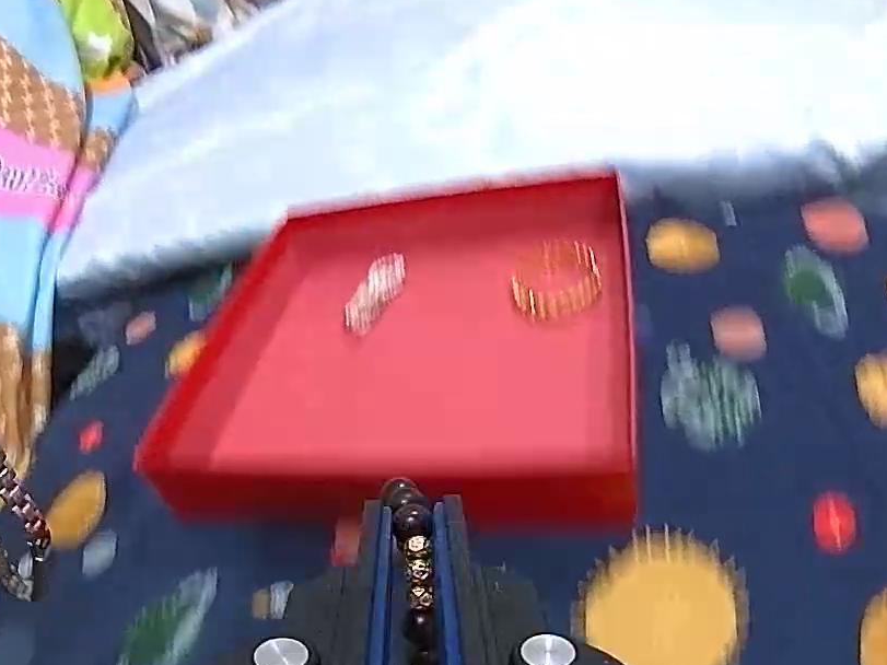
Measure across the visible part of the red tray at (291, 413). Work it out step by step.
Real size ≈ 24.8 cm
Edge pixels: (202, 349), (632, 349)
Apparent size = 632 − 202 = 430 px
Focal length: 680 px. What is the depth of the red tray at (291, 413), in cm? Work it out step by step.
Distance from the camera = focal length × real size / apparent size = 680 × 24.8 / 430 = 39.2 cm
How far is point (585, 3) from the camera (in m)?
0.764
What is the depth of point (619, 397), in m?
0.333
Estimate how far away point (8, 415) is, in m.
0.485
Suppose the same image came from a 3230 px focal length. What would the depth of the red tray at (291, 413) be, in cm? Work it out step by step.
Distance from the camera = focal length × real size / apparent size = 3230 × 24.8 / 430 = 186.3 cm
